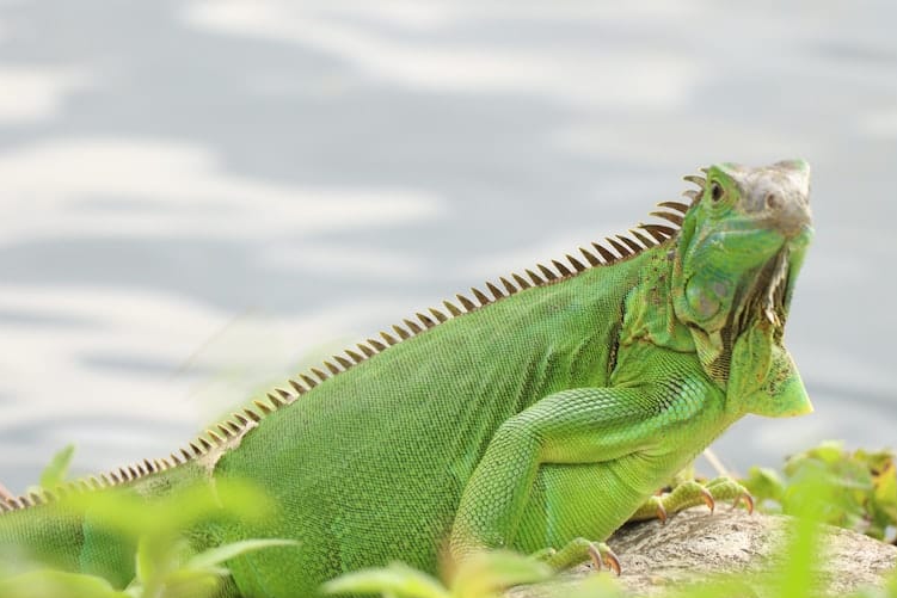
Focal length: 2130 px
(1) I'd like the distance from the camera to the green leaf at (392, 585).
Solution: I'd estimate 0.842 metres.
